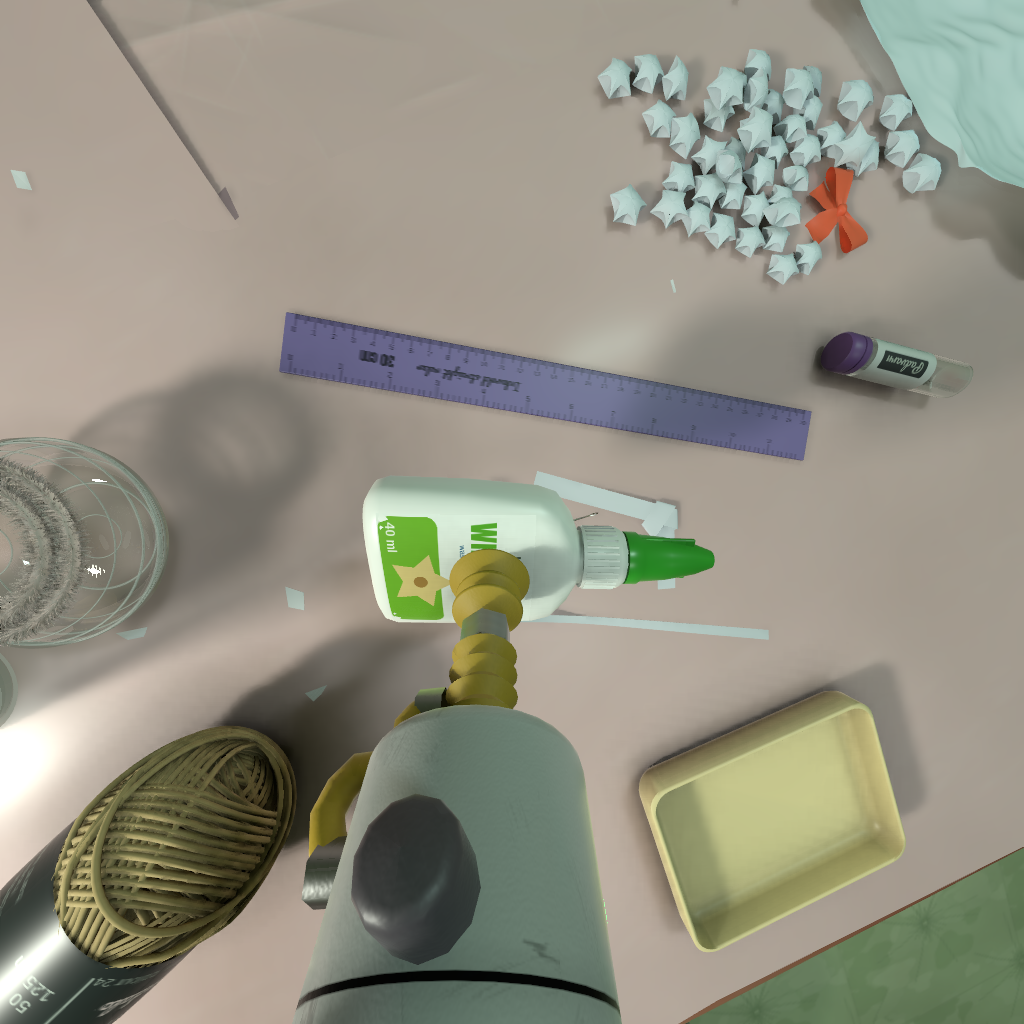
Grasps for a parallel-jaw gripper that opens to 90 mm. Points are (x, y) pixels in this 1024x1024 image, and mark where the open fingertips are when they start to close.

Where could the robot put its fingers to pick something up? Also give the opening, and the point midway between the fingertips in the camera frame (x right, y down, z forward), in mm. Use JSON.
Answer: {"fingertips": [[610, 182], [636, 241]], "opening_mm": 35, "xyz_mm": [63, -170, 223]}

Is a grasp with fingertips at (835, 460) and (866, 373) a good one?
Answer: No

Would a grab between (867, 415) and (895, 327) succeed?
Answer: Yes

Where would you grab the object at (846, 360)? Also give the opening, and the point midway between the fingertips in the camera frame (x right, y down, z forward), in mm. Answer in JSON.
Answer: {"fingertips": [[857, 401], [873, 333]], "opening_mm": 42, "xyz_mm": [219, -90, 245]}

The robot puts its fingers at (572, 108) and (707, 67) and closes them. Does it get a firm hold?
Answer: Yes

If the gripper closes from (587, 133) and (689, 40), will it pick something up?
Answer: Yes

